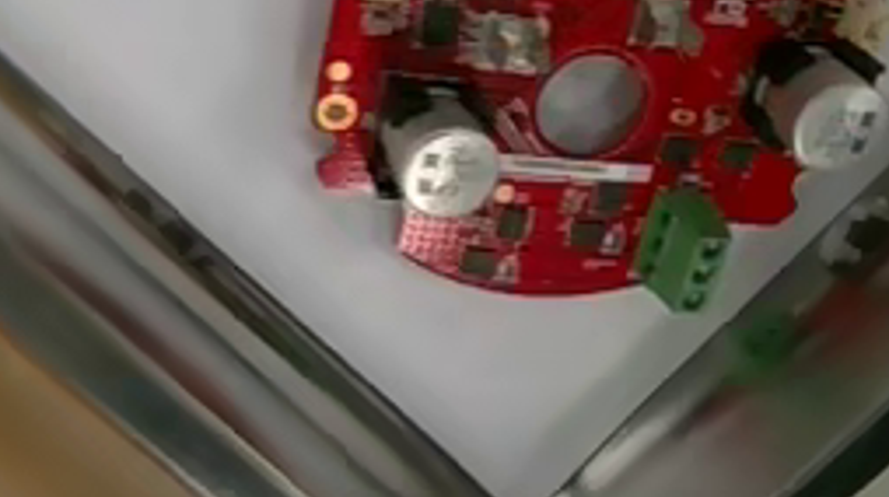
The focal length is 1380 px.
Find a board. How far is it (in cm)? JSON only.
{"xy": [600, 43], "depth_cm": 21.8}
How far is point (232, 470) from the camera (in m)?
0.210
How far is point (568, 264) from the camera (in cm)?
23.7
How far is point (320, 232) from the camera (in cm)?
23.1
